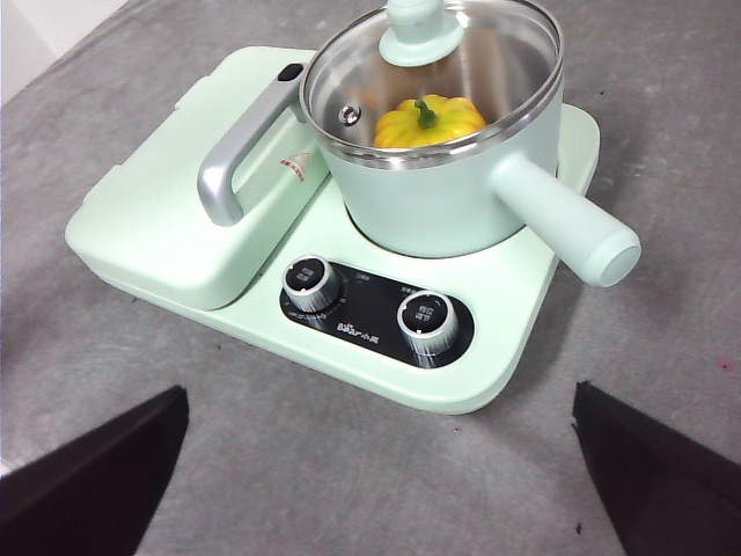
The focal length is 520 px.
How far do you have to raise or lower the gripper, in its own frame, to point straight at the lid located at (505, 66)?
a) 7.6 centimeters down
b) 7.6 centimeters up
b) 7.6 centimeters up

would 39 centimeters of forward travel leave the gripper short of the lid located at (505, 66)
a) Yes
b) No
b) No

Gripper needs to go left or right to reach the lid located at (505, 66)?
a) left
b) right
b) right

